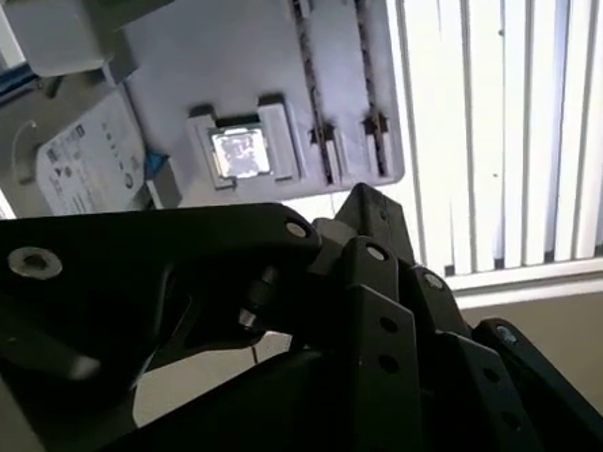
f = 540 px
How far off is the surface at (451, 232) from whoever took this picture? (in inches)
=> 15.9 inches.
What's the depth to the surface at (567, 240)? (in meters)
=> 0.401 meters.
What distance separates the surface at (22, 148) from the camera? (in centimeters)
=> 25.0 centimeters.
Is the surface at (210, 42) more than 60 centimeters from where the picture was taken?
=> No.
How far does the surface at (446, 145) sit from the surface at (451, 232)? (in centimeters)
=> 7.2 centimeters.
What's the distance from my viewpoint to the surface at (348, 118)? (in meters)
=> 0.355 meters.
